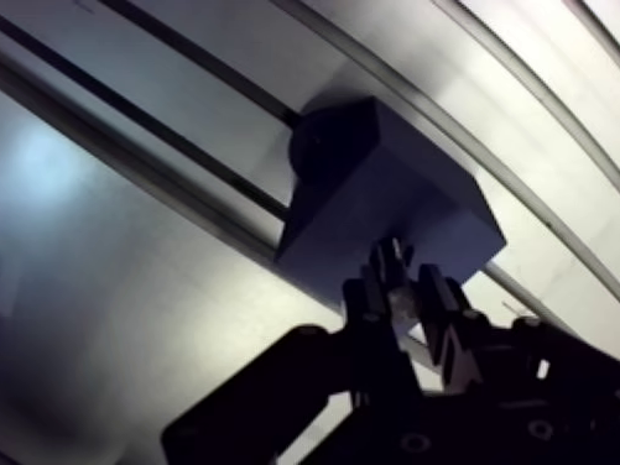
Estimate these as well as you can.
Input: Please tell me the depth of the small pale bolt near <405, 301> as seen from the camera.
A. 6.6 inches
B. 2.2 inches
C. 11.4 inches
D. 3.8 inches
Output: A.
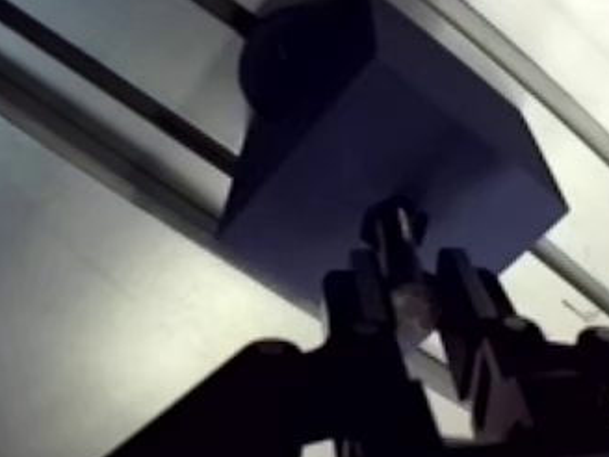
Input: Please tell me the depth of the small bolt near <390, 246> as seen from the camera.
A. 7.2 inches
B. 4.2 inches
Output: A.
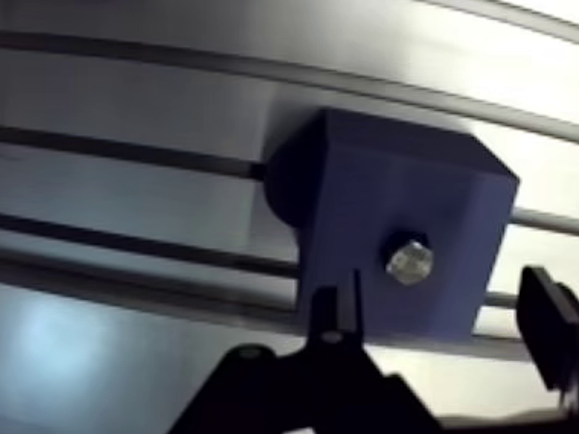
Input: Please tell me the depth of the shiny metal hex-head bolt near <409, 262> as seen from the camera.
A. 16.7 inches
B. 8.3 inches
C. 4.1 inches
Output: B.
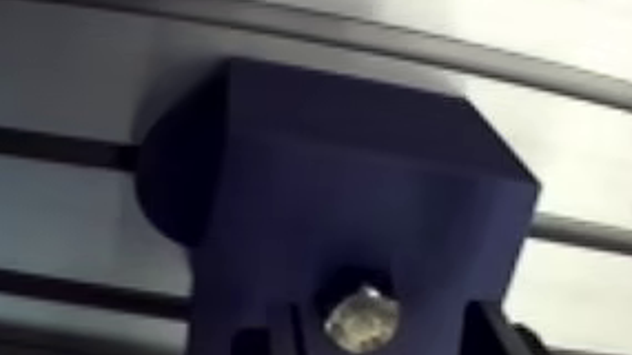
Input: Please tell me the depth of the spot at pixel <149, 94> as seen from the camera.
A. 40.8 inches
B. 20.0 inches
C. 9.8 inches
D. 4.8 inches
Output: C.
